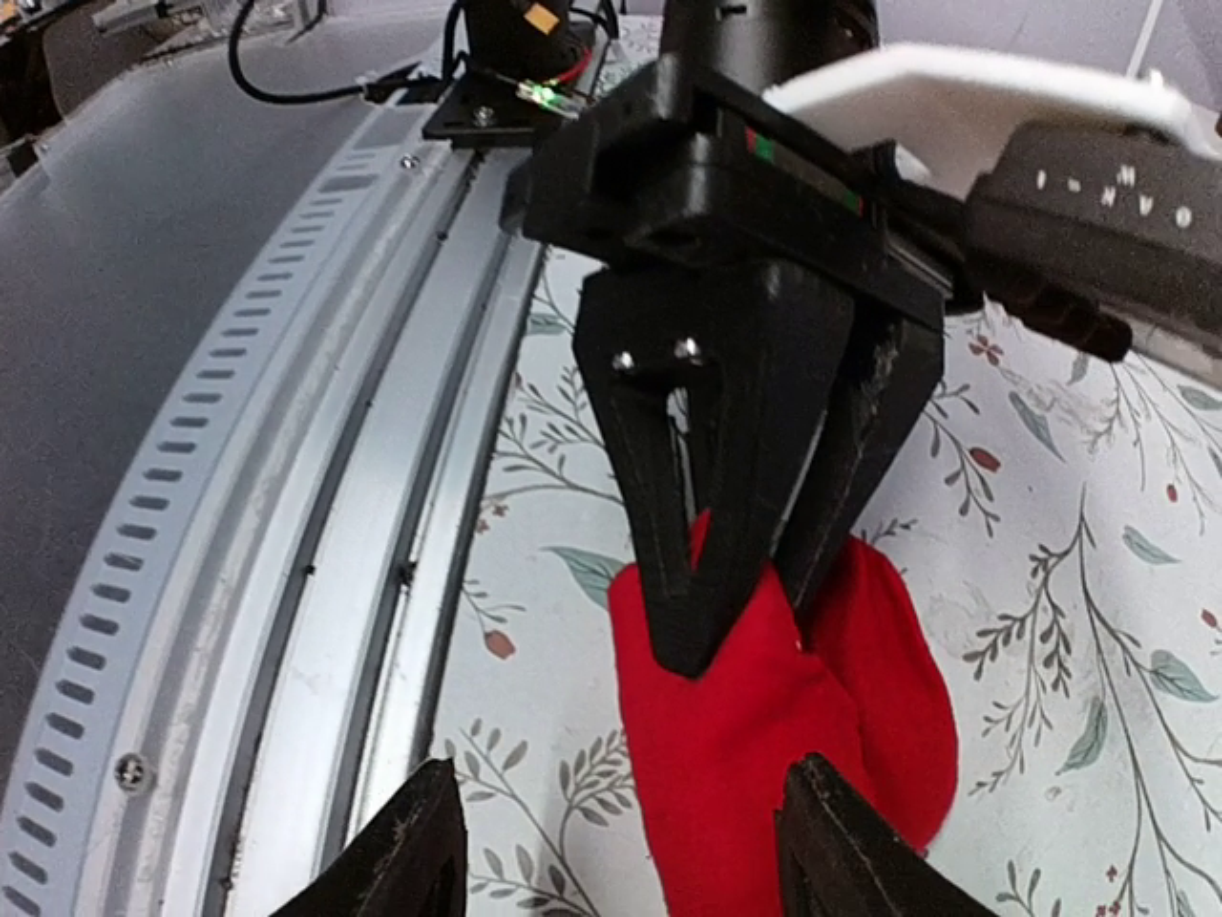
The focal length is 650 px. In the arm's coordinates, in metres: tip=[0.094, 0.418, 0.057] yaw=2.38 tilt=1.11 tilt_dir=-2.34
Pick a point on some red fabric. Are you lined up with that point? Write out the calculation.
Red fabric: at (715, 740)
Spot straight below the gripper: (622, 817)
Error right in the picture ≈ 0.017 m
Error up in the picture ≈ 0.009 m
Picture right, in the arm's axes = (cos(yaw), sin(yaw)) = (cos(2.38), sin(2.38)) = (-0.724, 0.690)
Picture up, in the arm's axes = (-sin(yaw), cos(yaw)) = (-0.690, -0.724)
Move = error right × picture right + error up × picture up = 0.017 × (-0.724, 0.690) + 0.009 × (-0.690, -0.724) = (-0.019, 0.005) m
New position = tip + move = (0.094, 0.418) + (-0.019, 0.005) = (0.075, 0.423) m
Length of the move = √((-0.019)² + 0.005²) = 0.01965 m
Lined up (within 0.02 m)? 0.01965 < 0.02, so yes
